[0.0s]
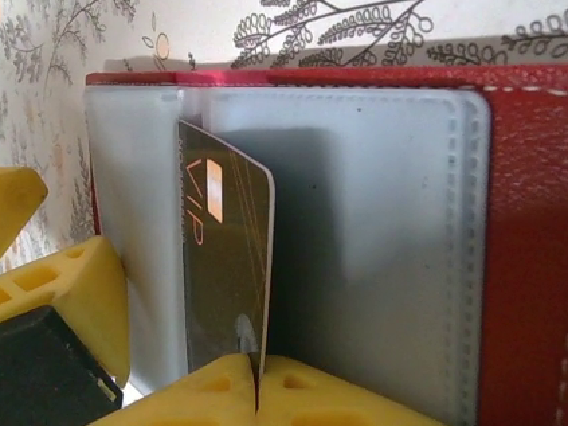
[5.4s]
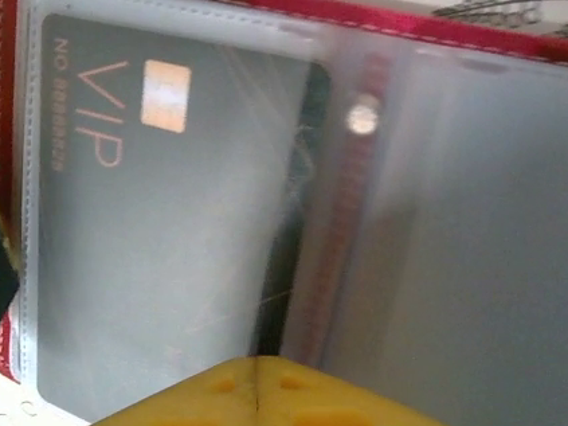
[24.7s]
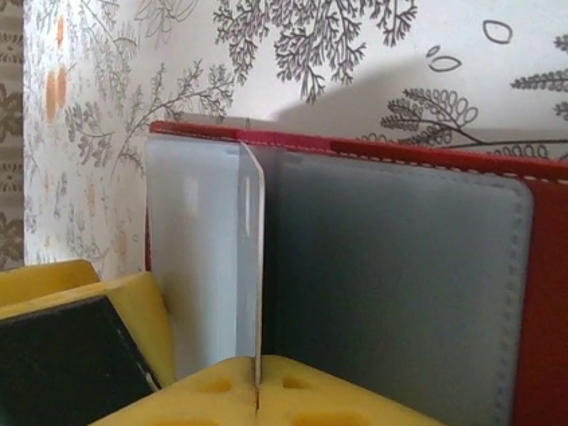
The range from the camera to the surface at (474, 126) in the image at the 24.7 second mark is 3 inches.
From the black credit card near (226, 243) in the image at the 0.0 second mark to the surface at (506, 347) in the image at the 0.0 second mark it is 2 inches.
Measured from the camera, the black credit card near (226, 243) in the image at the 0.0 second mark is 4 inches away.
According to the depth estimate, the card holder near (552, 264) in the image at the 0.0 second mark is 2 inches from the camera.
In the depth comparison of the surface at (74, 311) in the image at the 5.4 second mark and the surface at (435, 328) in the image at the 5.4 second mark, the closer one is the surface at (435, 328) in the image at the 5.4 second mark.
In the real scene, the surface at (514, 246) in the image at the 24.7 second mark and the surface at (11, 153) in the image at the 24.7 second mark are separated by 24 inches, point to point.
